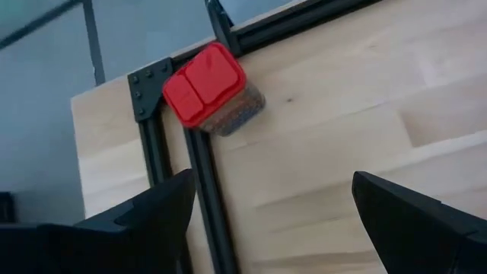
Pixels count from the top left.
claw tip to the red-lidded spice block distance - 4.1 in
